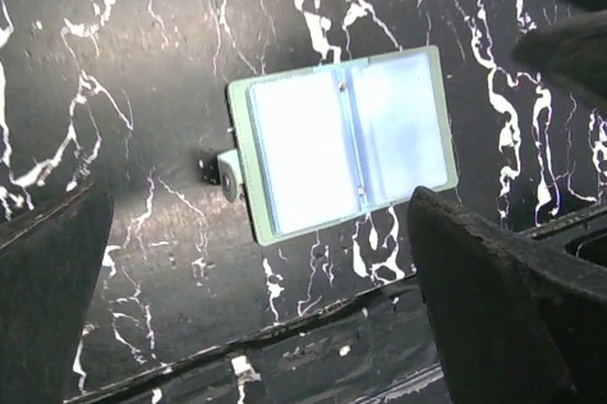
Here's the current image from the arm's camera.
Relative to the end effector, the card holder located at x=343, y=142 falls on the right.
The depth at the card holder is 33.2 cm.
